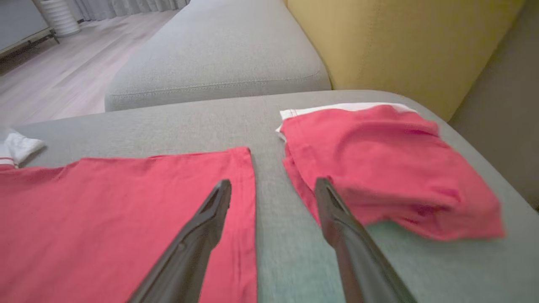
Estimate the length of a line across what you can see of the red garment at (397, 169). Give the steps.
True size ≈ 16.8 cm
Edges: (286, 155), (483, 181)
Apparent size = √((483 − 286)² + (181 − 155)²) = 199 px
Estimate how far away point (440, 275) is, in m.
0.14
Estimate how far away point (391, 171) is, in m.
0.16
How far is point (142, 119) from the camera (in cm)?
29.6
